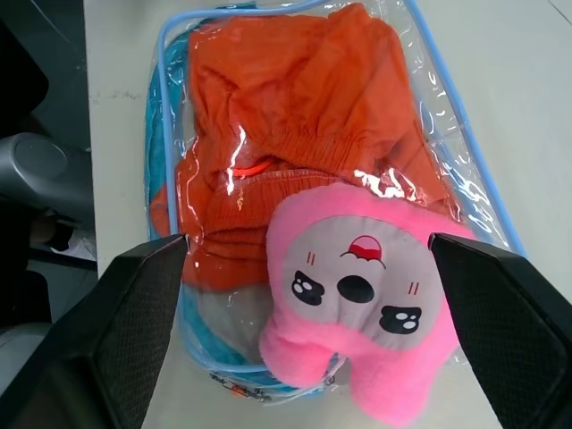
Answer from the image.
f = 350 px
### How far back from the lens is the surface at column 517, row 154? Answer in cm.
23.7

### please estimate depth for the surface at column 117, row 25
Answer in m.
0.329

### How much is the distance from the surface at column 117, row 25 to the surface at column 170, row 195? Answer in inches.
8.7

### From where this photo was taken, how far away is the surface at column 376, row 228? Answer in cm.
13.7

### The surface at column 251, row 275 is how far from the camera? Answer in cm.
19.9

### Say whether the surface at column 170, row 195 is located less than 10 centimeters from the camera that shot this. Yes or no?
no

